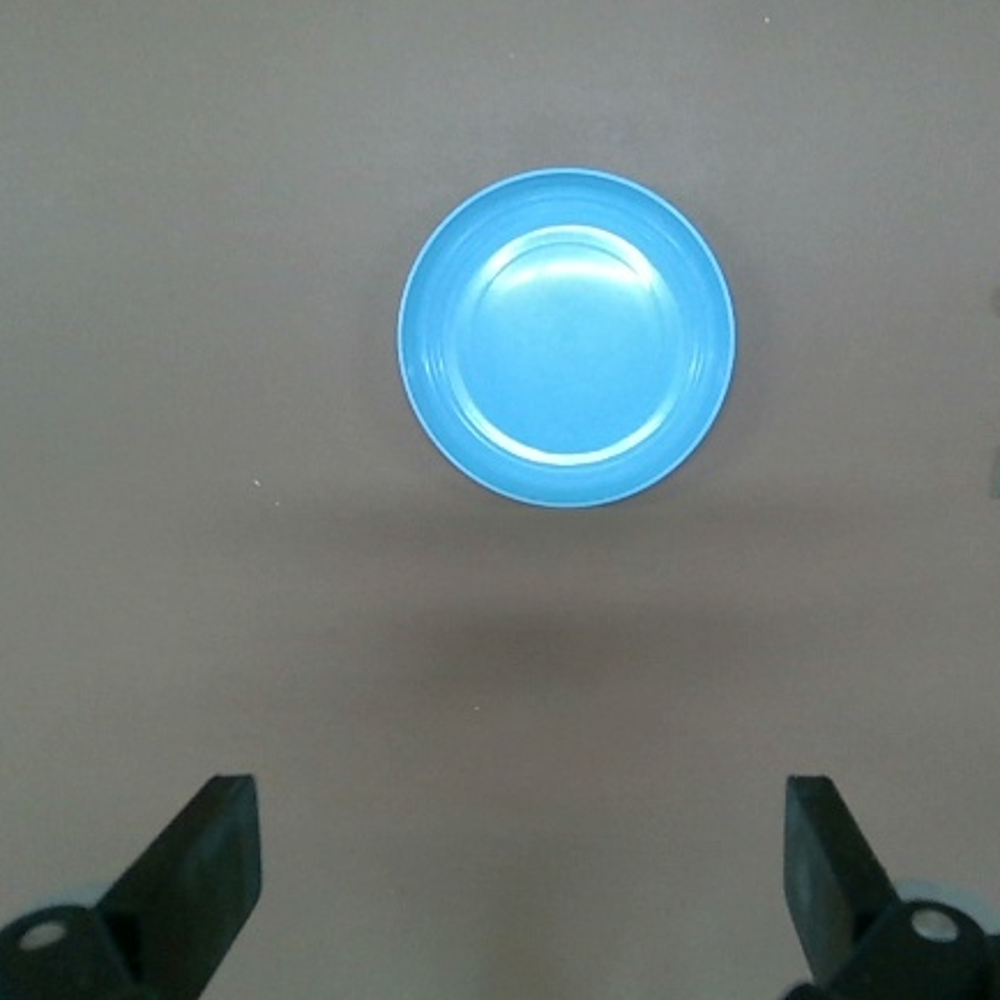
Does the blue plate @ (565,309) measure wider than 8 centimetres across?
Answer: Yes
